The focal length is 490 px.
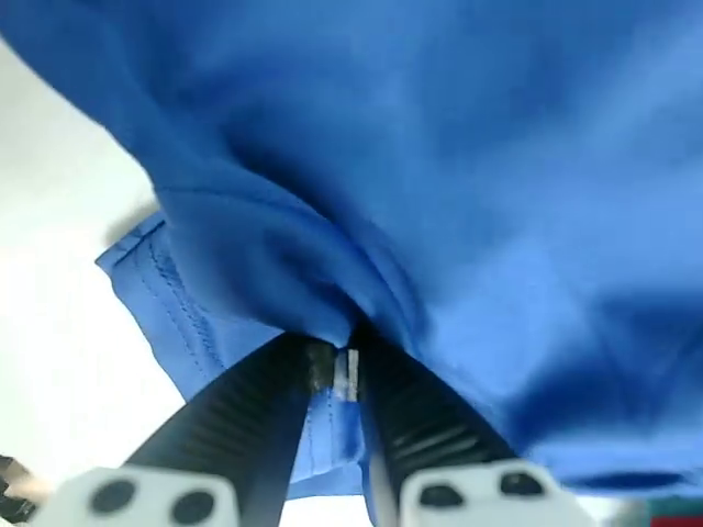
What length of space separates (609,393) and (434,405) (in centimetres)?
6.6

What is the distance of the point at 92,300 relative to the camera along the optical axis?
0.151m

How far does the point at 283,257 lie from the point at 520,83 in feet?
0.225

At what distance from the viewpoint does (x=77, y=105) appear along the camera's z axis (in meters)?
0.119

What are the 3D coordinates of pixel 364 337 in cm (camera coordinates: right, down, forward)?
(0.1, 1.9, 12.6)

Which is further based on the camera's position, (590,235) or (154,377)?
(154,377)

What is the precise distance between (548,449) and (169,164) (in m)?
0.130

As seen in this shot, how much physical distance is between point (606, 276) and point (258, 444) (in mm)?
92

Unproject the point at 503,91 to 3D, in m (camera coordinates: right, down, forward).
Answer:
(0.031, -0.038, 0.108)

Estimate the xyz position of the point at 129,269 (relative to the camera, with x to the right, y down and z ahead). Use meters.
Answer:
(-0.065, 0.002, 0.138)

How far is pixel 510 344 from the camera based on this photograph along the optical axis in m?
0.136

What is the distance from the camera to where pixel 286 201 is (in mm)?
124

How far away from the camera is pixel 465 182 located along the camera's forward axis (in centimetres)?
11.8

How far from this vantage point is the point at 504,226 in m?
0.120

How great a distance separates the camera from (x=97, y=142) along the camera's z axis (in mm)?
124

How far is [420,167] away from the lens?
0.118 meters

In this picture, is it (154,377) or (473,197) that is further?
(154,377)

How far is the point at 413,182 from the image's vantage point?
0.393 ft

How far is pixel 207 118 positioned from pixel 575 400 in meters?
0.123

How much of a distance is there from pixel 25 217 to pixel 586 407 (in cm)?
16.5
